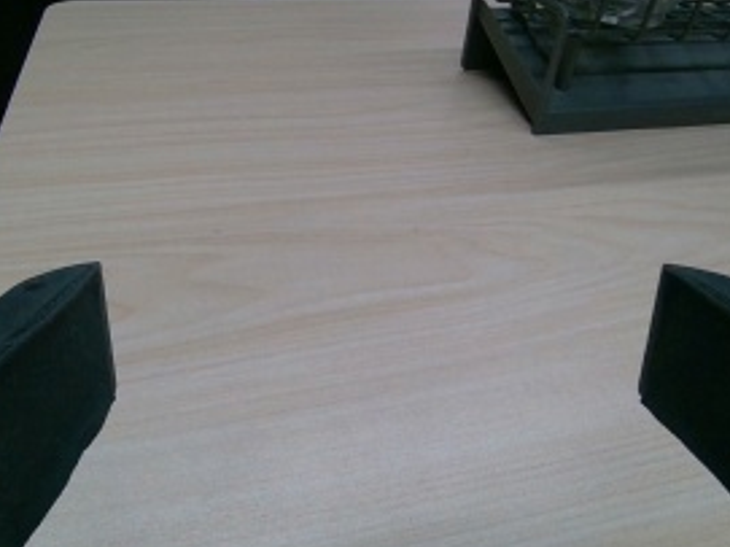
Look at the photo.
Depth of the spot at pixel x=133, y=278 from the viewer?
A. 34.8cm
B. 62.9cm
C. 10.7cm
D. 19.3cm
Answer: D. 19.3cm
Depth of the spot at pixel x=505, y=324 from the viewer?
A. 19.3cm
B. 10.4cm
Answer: A. 19.3cm
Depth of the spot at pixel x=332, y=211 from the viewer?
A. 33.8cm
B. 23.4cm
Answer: B. 23.4cm
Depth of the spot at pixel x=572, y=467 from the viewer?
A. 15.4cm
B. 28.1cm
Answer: A. 15.4cm
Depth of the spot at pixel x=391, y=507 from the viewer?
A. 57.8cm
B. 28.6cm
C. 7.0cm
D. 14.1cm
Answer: D. 14.1cm
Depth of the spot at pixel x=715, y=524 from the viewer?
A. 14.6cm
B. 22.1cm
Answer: A. 14.6cm
